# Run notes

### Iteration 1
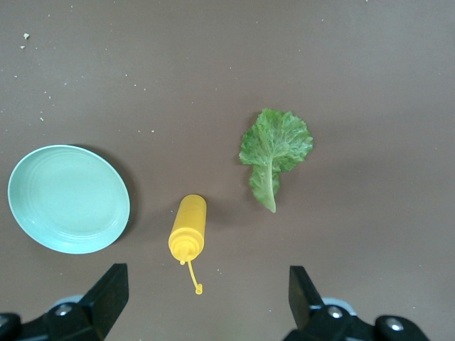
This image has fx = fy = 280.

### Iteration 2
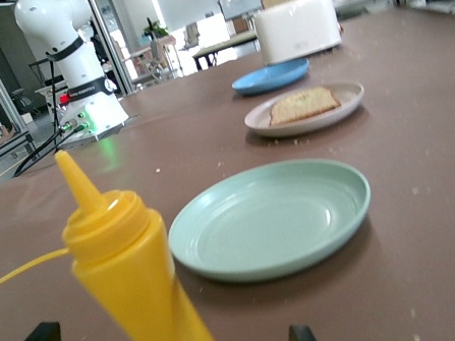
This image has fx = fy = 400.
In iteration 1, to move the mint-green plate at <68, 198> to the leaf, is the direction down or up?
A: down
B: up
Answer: B: up
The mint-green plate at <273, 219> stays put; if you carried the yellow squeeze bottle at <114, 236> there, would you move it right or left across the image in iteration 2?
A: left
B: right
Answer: B: right
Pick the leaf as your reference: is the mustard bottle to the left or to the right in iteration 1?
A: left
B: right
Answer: A: left
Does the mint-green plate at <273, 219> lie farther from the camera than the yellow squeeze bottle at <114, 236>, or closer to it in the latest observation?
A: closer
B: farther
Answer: B: farther
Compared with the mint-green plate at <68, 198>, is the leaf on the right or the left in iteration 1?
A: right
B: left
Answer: A: right
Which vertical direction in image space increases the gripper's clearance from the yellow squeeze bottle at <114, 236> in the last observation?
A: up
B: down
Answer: B: down
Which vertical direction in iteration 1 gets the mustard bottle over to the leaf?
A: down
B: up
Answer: B: up
